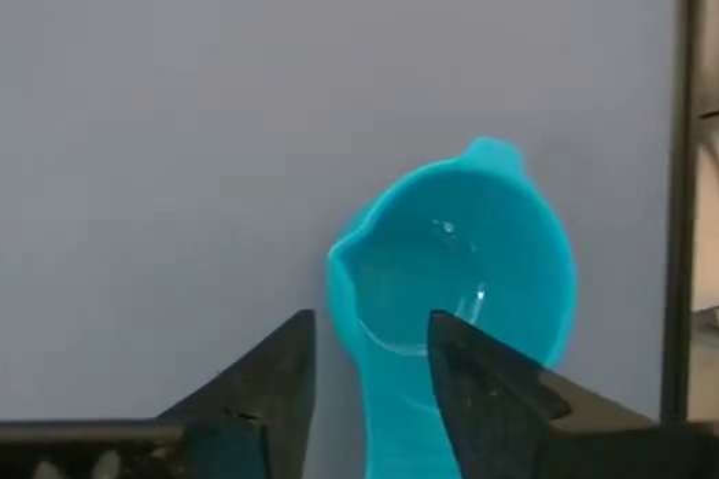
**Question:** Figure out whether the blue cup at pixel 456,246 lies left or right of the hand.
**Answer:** Right

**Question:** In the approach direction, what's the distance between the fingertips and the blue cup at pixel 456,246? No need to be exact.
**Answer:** About 0.05 m

